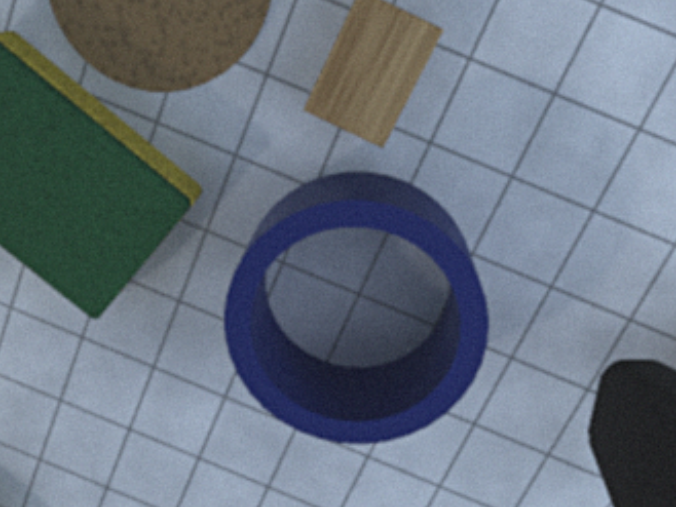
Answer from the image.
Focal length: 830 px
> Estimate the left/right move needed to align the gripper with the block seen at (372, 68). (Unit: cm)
right by 3.9cm
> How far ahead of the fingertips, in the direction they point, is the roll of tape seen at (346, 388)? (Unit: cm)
20.6cm
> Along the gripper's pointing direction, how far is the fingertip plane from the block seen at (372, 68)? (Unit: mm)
224mm
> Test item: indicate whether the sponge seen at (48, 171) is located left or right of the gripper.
left
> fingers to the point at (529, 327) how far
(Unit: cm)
27.7cm
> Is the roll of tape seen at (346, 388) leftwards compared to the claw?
no
